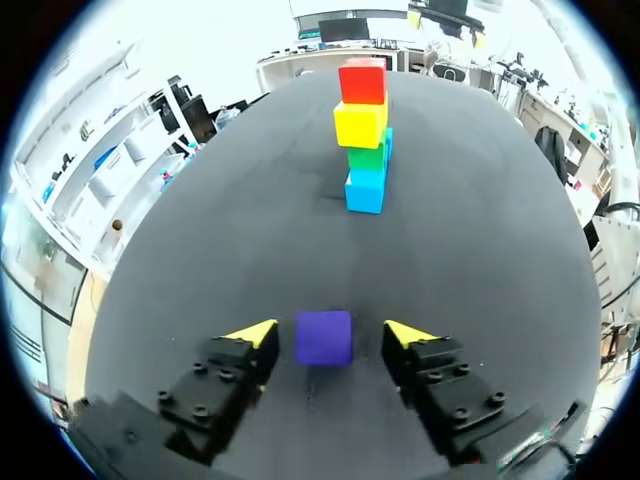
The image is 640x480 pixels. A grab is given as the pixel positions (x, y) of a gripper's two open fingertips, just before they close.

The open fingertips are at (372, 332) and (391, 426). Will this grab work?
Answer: No

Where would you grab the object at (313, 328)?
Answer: [[289, 341], [370, 341]]

